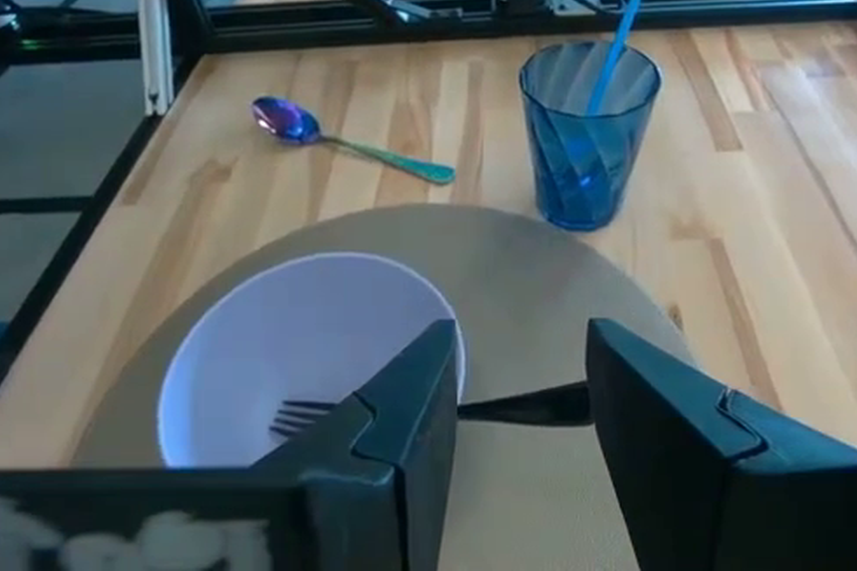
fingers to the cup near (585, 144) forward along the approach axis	260 mm
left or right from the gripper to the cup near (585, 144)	Right
